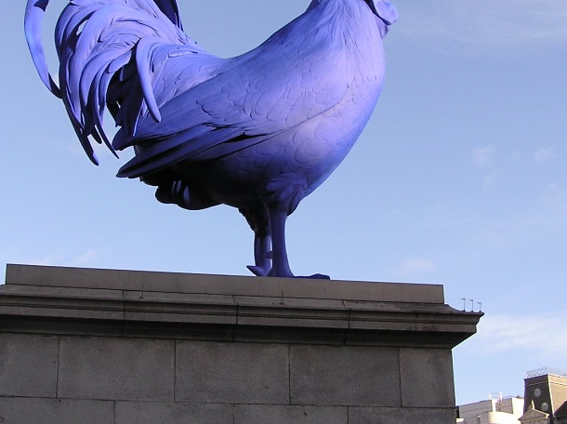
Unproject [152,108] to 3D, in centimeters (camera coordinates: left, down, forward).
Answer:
(134, -106, 1009)

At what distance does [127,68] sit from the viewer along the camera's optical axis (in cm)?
1066

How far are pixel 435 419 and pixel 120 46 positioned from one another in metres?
5.10

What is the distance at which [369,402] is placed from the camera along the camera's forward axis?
9916 mm

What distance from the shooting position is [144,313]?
955 cm

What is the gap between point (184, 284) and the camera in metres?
9.86

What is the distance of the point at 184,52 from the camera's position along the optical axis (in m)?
11.0

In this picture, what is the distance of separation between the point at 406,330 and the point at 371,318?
15.7 inches

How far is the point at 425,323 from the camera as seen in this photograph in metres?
10.1

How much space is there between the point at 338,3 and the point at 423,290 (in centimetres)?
350

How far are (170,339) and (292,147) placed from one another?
238 cm

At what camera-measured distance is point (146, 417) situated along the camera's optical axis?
9.42 m

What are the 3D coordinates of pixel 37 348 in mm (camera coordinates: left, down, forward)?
(2341, 1294, 9461)

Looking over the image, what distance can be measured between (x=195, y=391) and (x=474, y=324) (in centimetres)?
291

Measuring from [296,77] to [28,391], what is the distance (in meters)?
4.18

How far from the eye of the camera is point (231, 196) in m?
10.8

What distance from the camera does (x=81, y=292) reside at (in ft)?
31.4

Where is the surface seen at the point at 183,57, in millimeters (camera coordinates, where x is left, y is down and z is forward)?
(1110, -1719, 10902)
